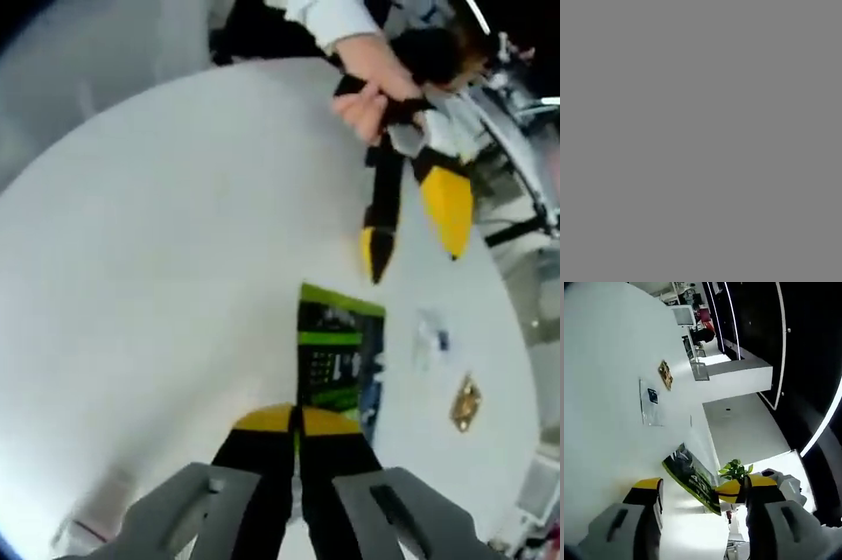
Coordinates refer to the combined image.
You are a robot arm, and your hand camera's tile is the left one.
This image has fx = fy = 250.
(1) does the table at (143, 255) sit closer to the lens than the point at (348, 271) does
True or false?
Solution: True.
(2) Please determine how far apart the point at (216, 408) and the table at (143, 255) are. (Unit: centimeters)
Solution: Close to 12.0 cm.
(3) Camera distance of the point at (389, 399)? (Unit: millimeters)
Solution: Looks like 191 mm.
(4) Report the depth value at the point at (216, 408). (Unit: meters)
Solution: The depth is 0.152 m.
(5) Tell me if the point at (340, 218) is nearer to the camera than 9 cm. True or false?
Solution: False.
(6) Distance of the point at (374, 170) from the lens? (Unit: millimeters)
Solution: Depth: 192 mm.
